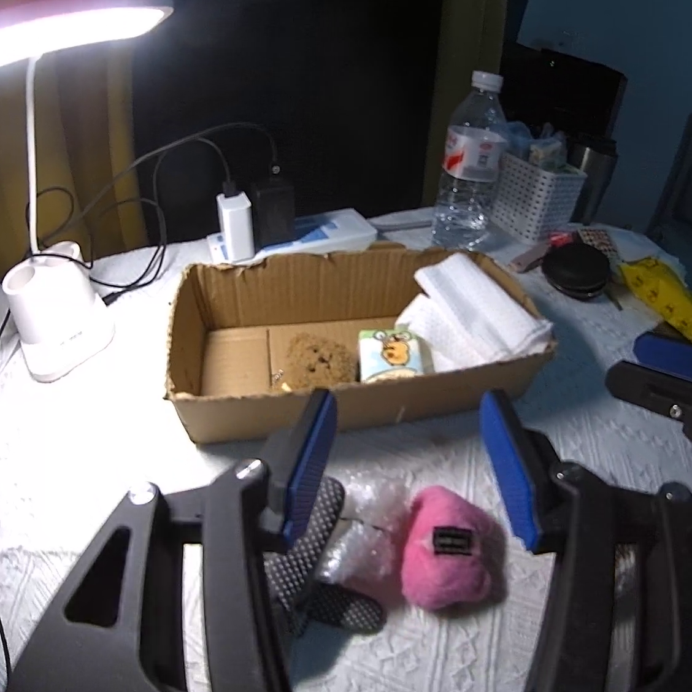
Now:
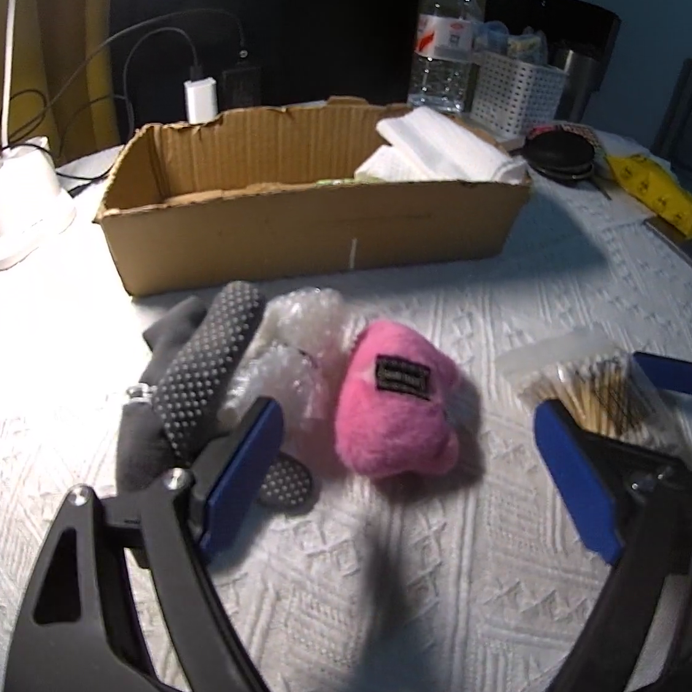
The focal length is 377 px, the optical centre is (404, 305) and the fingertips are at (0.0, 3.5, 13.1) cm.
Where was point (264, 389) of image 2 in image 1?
[350, 561]
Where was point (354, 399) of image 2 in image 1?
[417, 560]
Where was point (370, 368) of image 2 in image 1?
[428, 537]
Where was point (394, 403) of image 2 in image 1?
[447, 562]
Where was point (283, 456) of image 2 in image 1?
[360, 595]
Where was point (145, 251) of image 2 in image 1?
[214, 421]
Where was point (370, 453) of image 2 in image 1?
[429, 597]
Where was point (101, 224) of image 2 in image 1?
[172, 402]
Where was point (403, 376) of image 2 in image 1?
[453, 540]
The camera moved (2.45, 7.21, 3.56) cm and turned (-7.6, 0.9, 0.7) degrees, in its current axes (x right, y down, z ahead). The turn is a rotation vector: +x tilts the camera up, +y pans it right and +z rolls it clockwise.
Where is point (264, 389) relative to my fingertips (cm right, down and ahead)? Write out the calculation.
Match in image 1: (350, 561)
Lens distortion: too large to triangulate
Depth by eye ≈ 12.7 cm
Right of the camera ≈ -5.1 cm
Down from the camera ≈ 3.1 cm
Offset = (right, down, depth) - fingertips = (-5.1, 3.1, 12.7) - (0.0, 3.5, 13.1) = (-5.1, -0.4, -0.4) cm
Between the fingers? no
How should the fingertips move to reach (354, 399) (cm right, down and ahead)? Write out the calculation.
Match in image 1: (417, 560)
Lens distortion: too large to triangulate
Depth by eye ≈ 14.0 cm
Right of the camera = (x - centre x) * depth / focal length = (354 - 404) * 14.0 / 377 = -1.9 cm
Down from the camera = (y - centre y) * depth / focal length = (399 - 305) * 14.0 / 377 = 3.5 cm
Offset = (right, down, depth) - fingertips = (-1.9, 3.5, 14.0) - (0.0, 3.5, 13.1) = (-1.9, 0.0, 0.9) cm
Between the fingers? maybe
